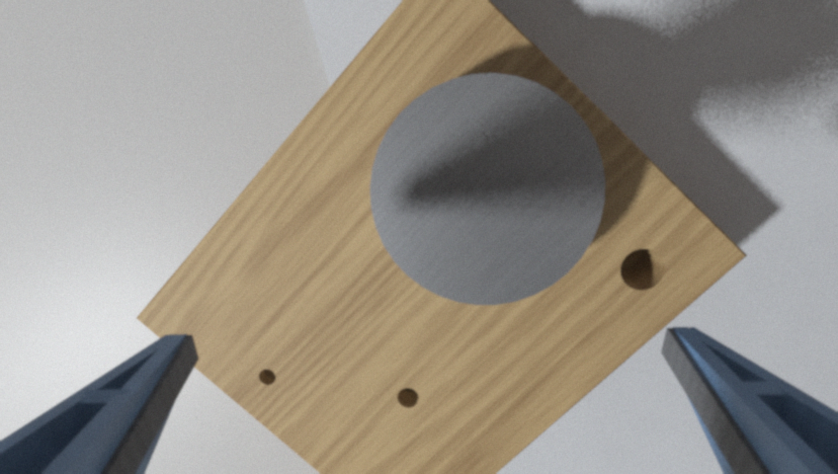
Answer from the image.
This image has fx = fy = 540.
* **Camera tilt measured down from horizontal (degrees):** 77 deg
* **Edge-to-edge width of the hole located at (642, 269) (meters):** 0.01 meters
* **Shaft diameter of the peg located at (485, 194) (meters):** 0.05 meters
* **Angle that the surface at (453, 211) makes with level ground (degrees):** 0 deg
